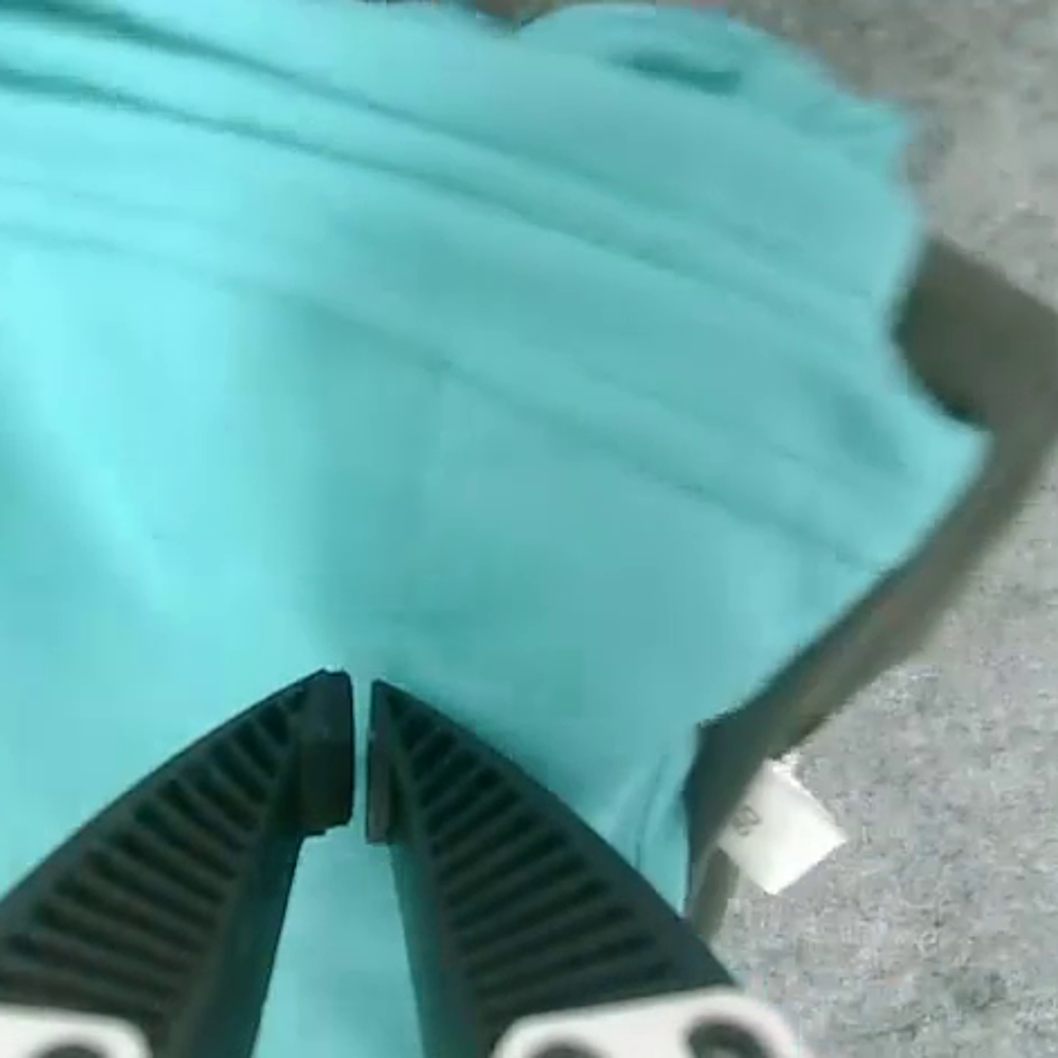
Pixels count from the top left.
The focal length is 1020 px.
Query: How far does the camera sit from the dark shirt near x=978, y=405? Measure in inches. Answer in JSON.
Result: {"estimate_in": 5.3}
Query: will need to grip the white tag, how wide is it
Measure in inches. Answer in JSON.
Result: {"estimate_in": 0.6}
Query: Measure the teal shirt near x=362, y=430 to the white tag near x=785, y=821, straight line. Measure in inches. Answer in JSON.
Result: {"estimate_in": 3.1}
